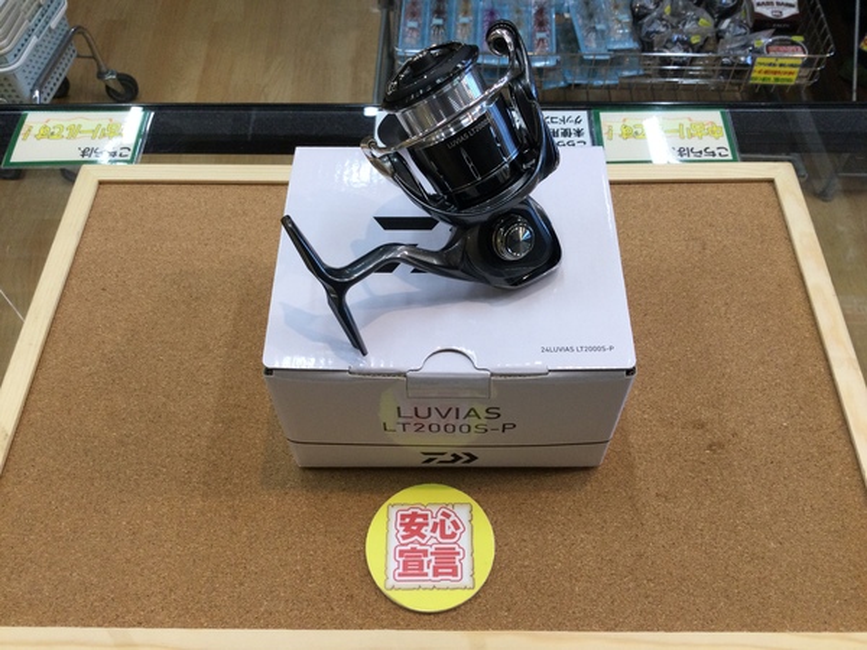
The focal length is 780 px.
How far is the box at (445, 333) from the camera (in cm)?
37.4
